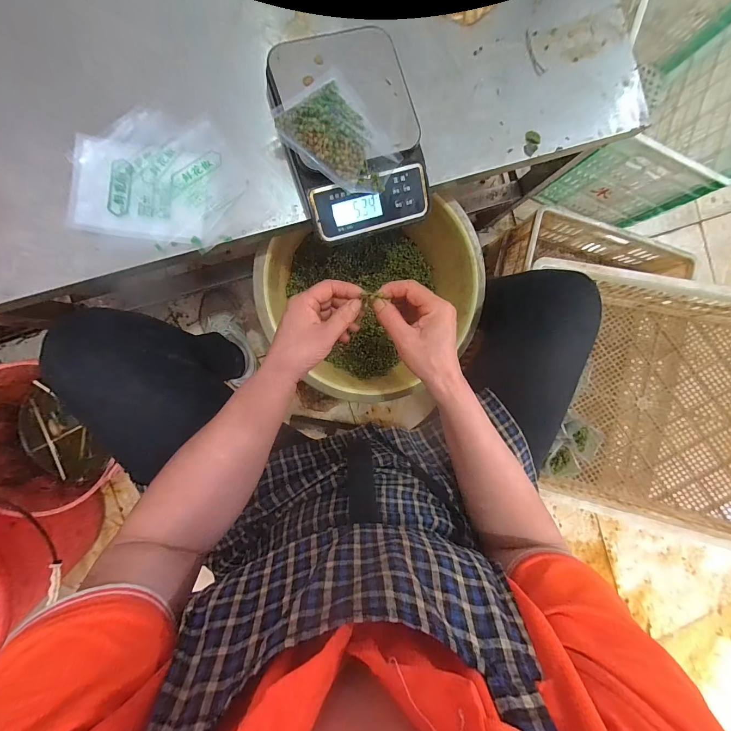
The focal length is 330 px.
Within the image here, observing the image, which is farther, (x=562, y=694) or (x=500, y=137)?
(x=500, y=137)

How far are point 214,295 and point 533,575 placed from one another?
819 millimetres

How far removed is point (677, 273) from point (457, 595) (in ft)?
3.075

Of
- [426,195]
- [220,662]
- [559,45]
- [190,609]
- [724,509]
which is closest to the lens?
[220,662]

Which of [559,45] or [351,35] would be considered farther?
[559,45]

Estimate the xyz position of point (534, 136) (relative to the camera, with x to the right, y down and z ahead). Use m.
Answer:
(0.237, -0.323, 0.463)

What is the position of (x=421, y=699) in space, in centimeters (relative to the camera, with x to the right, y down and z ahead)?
(2.6, 15.6, 15.7)

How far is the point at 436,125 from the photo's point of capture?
43.8cm

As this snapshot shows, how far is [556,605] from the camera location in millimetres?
245

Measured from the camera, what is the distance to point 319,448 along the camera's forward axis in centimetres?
46.3

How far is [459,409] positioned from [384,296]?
0.145 meters

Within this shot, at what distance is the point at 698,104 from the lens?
2.905 ft

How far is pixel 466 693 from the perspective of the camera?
150mm

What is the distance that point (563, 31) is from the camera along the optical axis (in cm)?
46.9

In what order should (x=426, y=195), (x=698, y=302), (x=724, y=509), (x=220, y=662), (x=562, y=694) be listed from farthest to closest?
(x=724, y=509)
(x=698, y=302)
(x=426, y=195)
(x=220, y=662)
(x=562, y=694)

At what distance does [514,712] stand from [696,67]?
5.066 ft

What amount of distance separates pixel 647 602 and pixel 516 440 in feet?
3.892

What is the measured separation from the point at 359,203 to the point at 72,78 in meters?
0.385

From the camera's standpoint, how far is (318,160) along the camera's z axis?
1.150 feet

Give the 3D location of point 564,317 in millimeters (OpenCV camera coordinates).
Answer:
(288, -71, 479)

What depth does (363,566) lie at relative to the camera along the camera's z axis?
0.233 meters

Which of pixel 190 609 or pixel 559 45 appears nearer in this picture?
pixel 190 609

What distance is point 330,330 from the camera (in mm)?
348
